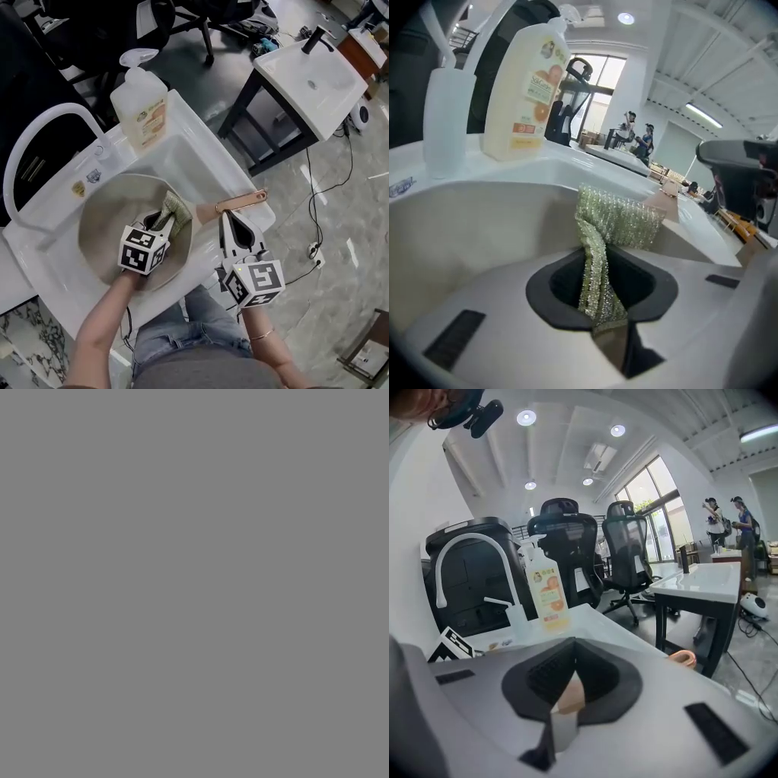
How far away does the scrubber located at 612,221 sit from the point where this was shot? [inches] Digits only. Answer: 4.0
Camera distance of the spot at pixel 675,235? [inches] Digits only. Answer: 3.6
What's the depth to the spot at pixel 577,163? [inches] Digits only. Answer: 9.6
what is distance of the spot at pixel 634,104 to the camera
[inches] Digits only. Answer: 123.8
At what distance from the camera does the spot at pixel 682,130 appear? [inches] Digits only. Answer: 114.3
